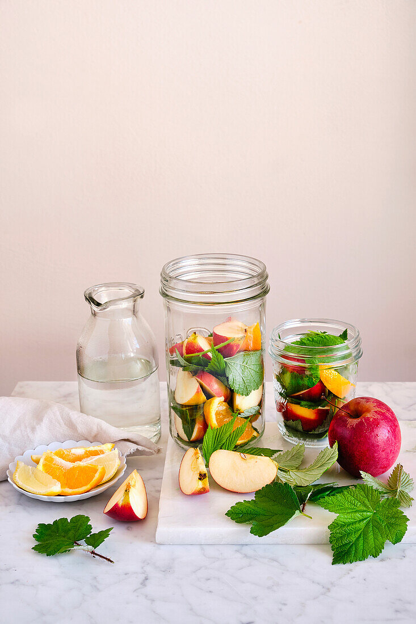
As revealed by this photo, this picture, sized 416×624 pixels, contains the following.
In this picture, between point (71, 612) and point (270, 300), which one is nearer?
point (71, 612)

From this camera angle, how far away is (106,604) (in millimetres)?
591

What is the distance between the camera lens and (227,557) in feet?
2.18

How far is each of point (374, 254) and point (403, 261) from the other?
9 centimetres

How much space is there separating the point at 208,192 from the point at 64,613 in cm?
122

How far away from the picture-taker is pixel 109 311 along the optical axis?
2.88 feet

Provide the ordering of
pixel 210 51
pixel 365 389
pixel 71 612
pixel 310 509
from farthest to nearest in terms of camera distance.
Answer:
pixel 210 51, pixel 365 389, pixel 310 509, pixel 71 612

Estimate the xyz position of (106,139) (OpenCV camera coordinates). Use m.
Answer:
(-0.28, -0.47, 1.57)

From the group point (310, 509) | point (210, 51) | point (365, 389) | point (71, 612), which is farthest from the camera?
point (210, 51)

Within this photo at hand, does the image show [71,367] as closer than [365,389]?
No

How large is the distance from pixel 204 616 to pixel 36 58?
143cm

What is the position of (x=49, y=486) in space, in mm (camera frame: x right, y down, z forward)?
(-206, 227, 743)

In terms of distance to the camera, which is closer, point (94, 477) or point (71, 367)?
point (94, 477)

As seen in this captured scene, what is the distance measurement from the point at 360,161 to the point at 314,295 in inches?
15.8

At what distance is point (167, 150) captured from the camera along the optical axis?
5.18ft

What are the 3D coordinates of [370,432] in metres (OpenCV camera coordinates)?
(0.21, 0.15, 0.73)

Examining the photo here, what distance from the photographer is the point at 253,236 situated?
5.37 ft

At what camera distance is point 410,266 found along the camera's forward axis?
5.59 feet

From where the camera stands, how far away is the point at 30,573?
2.09ft

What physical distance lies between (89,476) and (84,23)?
124cm

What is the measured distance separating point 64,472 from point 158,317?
948mm

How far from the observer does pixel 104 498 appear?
2.55ft

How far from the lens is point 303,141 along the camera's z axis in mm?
1582
